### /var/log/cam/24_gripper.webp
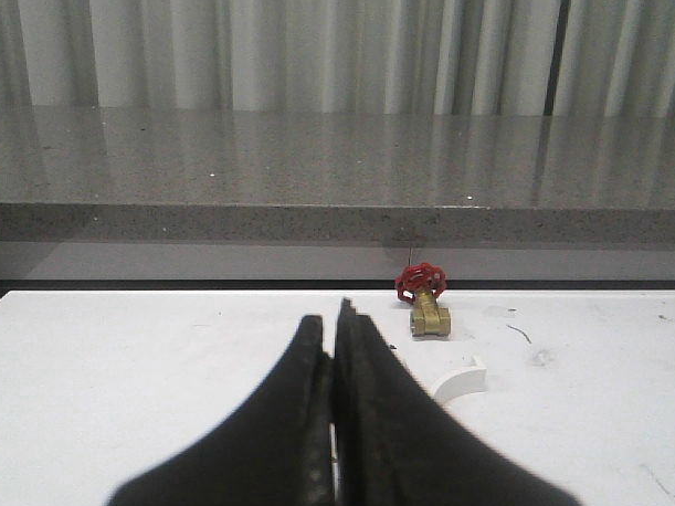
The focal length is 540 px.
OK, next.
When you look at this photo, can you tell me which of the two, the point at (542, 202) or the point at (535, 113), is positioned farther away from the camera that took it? the point at (535, 113)
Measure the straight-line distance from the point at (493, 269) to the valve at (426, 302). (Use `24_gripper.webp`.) 12 cm
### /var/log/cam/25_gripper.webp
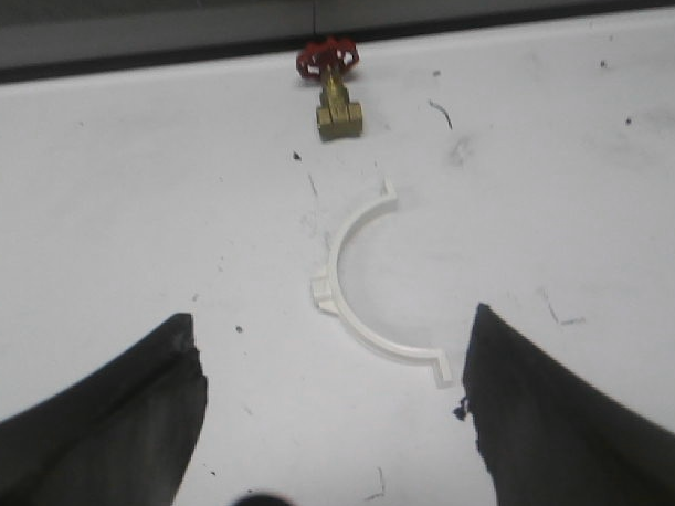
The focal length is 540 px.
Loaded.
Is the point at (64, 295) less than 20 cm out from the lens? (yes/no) no
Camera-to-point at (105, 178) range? 41 cm
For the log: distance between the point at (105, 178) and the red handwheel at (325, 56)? 19 cm
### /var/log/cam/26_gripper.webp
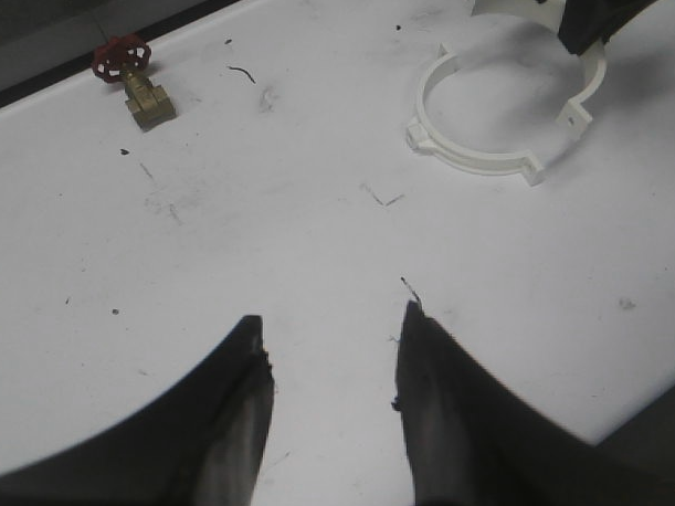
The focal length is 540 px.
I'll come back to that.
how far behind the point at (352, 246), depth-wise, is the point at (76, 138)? 7 cm
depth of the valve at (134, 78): 46 cm
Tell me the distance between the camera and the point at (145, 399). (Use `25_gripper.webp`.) 9 cm
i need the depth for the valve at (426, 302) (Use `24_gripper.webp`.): 52 cm
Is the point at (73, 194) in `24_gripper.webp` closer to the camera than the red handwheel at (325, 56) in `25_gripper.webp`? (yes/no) no
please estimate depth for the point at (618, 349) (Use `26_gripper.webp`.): 35 cm
